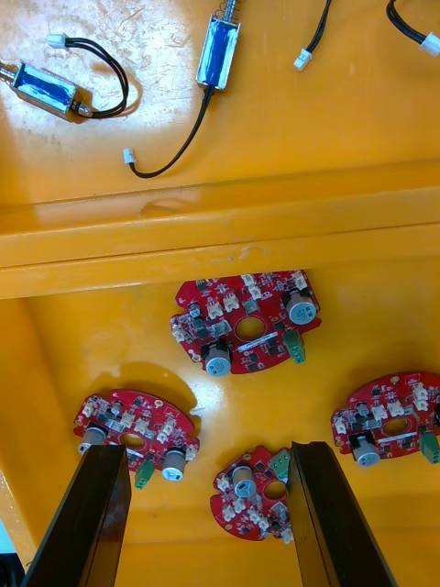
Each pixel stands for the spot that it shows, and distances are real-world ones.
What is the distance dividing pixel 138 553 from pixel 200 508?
0.241ft

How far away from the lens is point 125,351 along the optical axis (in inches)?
9.93

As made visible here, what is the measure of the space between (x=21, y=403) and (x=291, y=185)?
210 millimetres

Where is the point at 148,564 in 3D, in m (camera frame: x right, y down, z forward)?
(-0.056, 0.246, 0.312)

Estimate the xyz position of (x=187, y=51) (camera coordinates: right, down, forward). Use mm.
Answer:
(-12, -121, 186)

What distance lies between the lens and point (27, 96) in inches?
7.15

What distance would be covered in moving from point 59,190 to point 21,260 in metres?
0.070

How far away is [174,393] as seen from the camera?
0.866 feet

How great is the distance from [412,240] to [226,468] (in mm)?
215

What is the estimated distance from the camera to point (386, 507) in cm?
30.2

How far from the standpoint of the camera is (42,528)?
0.778ft

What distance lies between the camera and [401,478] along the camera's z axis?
0.290m

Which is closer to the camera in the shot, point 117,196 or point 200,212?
point 200,212

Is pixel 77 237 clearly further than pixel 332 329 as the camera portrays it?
No

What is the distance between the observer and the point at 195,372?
256mm

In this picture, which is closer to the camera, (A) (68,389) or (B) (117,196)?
(B) (117,196)

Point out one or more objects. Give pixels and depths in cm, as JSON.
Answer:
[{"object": "circuit boards", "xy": [246, 323], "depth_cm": 23.6}]

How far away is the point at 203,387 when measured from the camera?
26.1 cm
